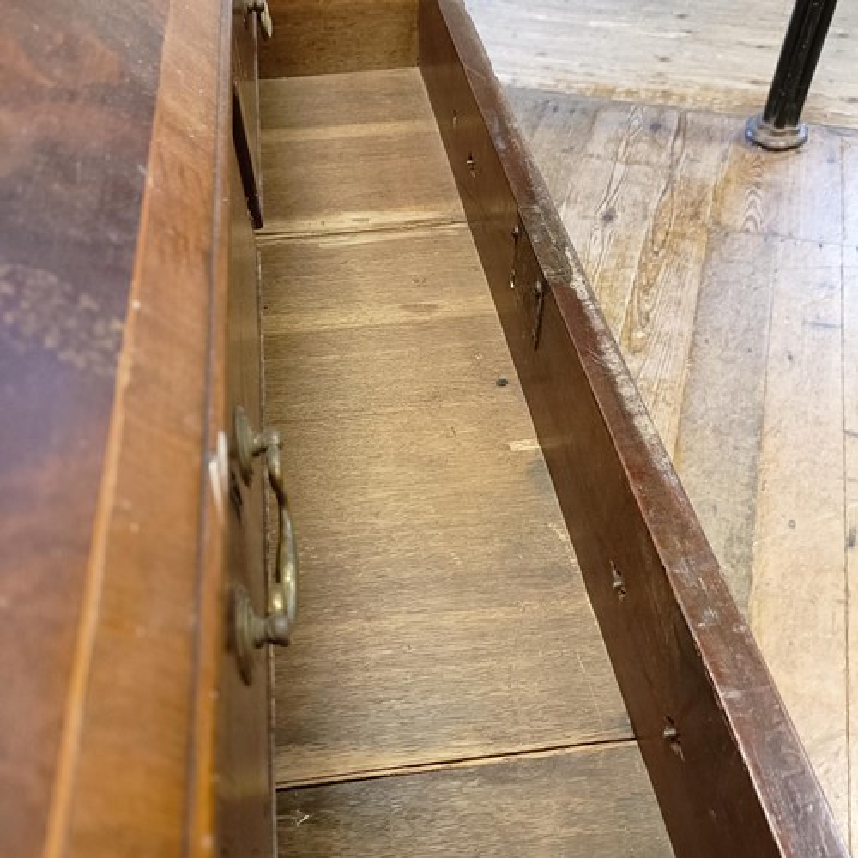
**Question:** Distance of the metal leg foot from the lens? Use millimeters.
**Answer:** 1481 mm

**Question:** real length of the metal leg foot? Use millimeters.
**Answer:** 58 mm

**Question:** How long is the curved brass handle loop at column 283, row 544, as best you can tell? Use millimeters.
**Answer:** 96 mm

**Question:** Roughly how far is the metal leg foot at column 774, row 134 from the curved brass handle loop at column 283, row 544 in the actual scene? Use millimeters.
**Answer:** 989 mm

